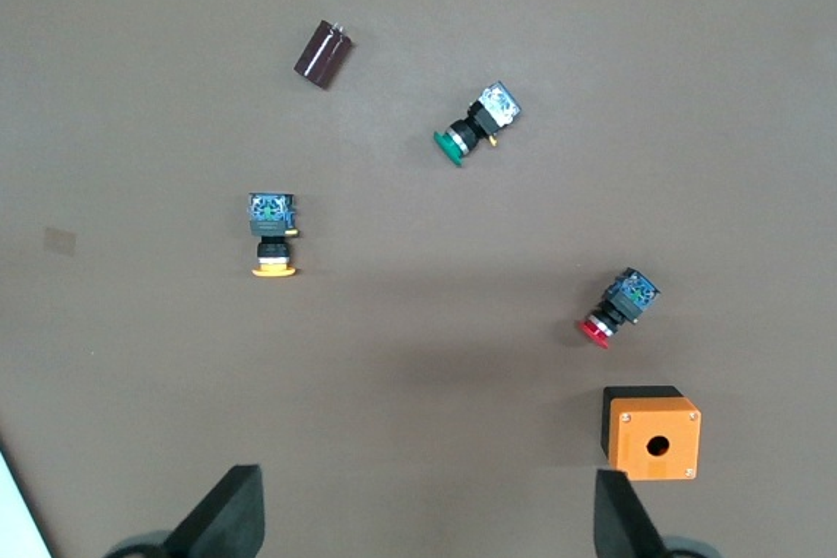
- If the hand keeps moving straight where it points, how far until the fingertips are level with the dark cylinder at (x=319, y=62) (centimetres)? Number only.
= 36.2
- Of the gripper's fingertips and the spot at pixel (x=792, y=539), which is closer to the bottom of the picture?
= the spot at pixel (x=792, y=539)
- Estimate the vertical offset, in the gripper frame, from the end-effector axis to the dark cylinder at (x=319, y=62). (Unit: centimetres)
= up 20.8
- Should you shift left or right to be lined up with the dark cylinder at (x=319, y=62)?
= left
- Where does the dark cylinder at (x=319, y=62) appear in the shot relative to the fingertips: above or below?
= above
